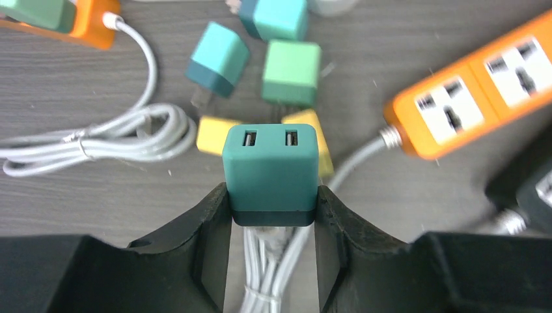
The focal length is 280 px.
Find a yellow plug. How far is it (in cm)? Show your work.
Pixel: (215, 126)
Endpoints: (214, 154), (221, 118)
Apparent span = sqrt((221 - 214)^2 + (154 - 118)^2) = 37 px
Real span ≈ 2.6 cm
Depth = focal length * real span / apparent span = 280 * 2.6 / 37 = 19.7 cm
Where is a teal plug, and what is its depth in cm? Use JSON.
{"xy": [271, 150], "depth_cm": 11.5}
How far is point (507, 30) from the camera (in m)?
0.21
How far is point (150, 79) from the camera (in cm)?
24.5
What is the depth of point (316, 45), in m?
0.20
